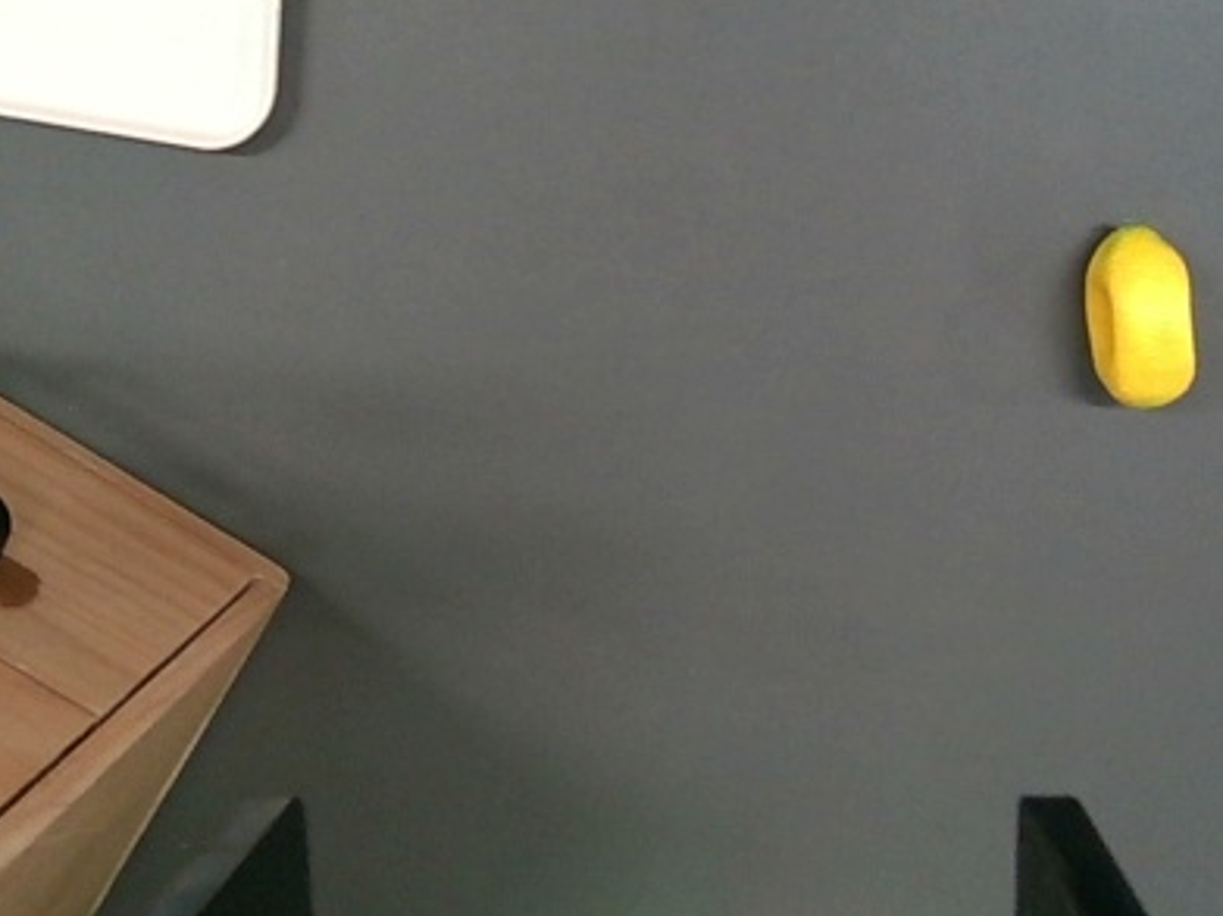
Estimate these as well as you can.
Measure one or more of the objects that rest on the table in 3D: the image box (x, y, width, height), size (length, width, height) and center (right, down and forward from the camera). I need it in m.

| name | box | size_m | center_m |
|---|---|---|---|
| yellow object | [1085, 225, 110, 185] | [0.076, 0.040, 0.052] | [0.240, -0.067, 0.534] |

